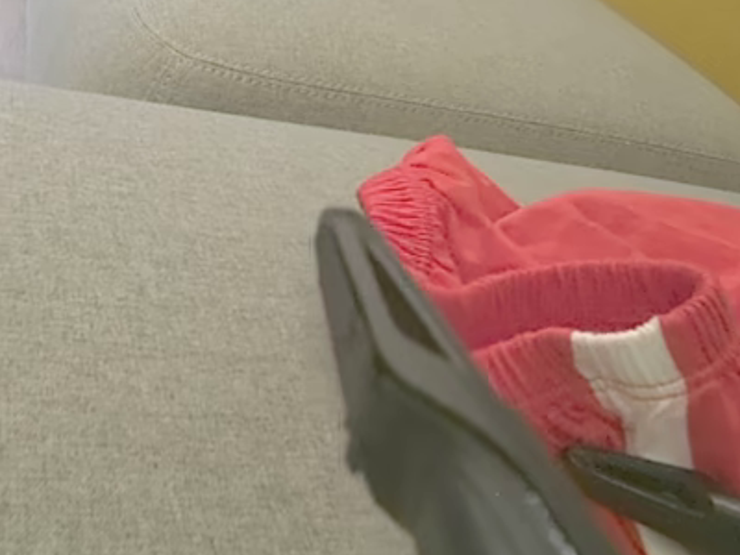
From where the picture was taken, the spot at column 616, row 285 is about 22.9 cm away.
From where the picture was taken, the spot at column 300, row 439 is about 23.8 cm away.
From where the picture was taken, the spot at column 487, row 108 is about 64.9 cm away.
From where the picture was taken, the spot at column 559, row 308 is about 22.9 cm away.
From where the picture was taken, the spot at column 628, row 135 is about 70.3 cm away.
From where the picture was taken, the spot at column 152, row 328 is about 24.9 cm away.
